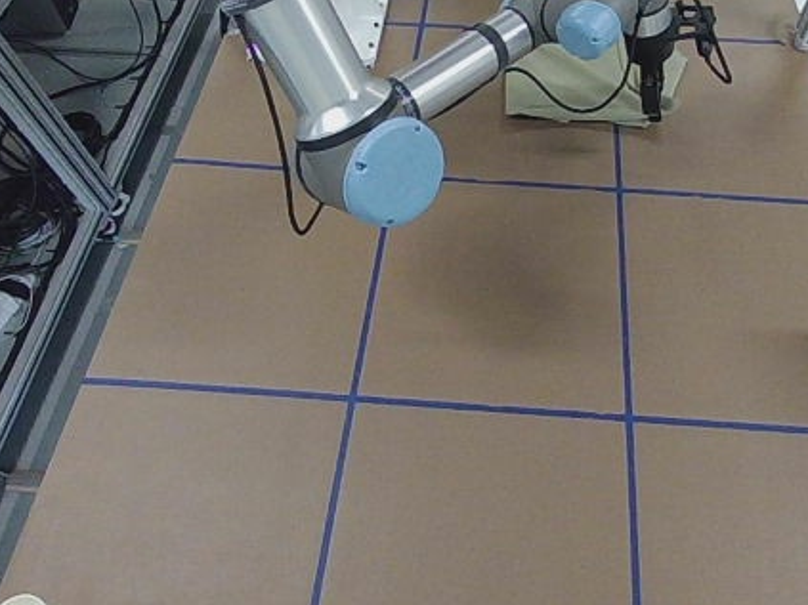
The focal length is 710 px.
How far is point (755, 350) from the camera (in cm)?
106.6
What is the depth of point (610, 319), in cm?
109.1
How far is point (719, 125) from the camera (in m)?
1.317
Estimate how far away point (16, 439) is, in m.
1.777
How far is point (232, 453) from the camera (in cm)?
97.5
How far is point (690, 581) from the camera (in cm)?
88.7
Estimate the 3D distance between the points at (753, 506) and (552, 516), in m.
0.266
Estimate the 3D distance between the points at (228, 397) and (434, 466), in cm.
31.6
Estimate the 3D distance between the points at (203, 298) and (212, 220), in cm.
14.6
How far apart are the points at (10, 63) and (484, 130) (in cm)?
118.7
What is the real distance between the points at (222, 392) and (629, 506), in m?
0.592
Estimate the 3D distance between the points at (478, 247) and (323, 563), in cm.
50.7
